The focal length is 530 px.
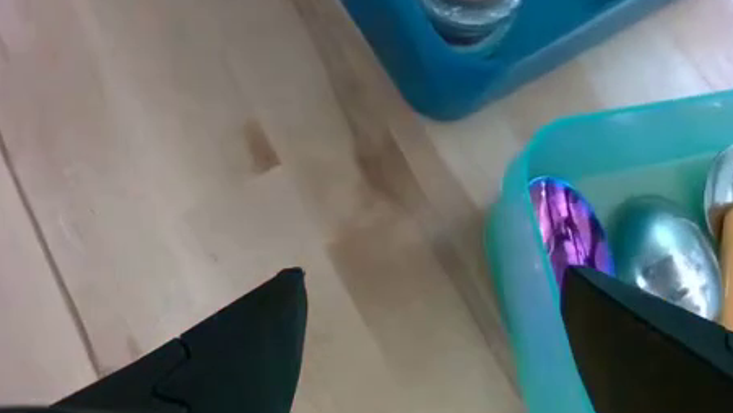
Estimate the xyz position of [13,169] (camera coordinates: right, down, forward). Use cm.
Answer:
(-12.7, -1.3, 19.7)

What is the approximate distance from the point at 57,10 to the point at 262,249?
0.125 metres

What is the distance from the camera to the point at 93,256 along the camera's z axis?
19.2cm

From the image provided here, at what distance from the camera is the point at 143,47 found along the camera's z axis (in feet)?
0.693

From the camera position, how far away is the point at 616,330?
0.274 feet

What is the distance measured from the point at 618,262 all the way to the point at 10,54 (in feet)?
0.801

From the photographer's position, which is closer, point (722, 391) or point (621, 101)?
point (722, 391)

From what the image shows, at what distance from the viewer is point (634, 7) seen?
175 mm

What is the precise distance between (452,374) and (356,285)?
1.87 inches

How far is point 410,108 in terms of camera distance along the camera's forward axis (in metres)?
0.213

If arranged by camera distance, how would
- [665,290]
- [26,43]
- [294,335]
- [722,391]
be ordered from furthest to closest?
[26,43] → [665,290] → [294,335] → [722,391]

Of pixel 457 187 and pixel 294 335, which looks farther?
pixel 457 187

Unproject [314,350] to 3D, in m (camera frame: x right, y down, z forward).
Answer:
(-0.018, 0.051, 0.189)

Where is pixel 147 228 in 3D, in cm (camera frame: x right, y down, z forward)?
(-7.9, 0.8, 19.5)

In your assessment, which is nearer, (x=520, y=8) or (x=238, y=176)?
(x=238, y=176)

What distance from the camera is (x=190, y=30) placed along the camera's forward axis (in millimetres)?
214

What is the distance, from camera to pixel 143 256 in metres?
0.193

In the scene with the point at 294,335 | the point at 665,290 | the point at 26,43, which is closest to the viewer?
the point at 294,335

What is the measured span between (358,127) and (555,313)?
0.348ft

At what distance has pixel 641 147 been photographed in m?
0.191

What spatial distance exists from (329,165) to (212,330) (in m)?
0.133

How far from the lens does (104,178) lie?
0.651 ft

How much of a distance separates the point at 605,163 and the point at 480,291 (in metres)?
0.069
